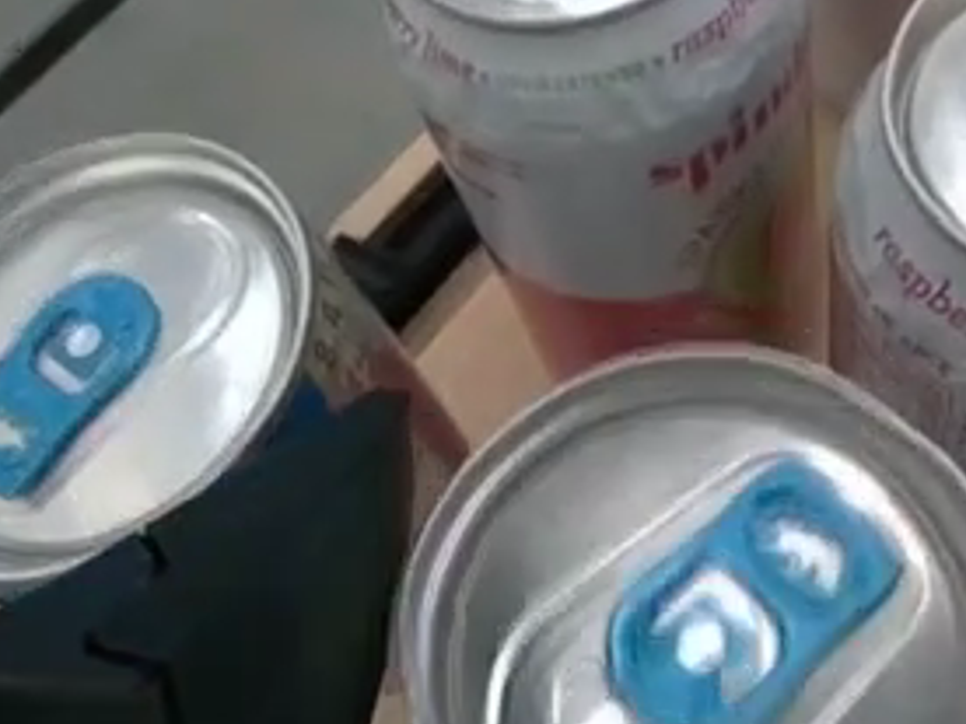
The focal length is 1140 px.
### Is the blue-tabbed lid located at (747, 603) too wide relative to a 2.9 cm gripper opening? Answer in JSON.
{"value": false}

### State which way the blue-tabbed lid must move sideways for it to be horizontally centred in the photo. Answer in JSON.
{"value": "left"}

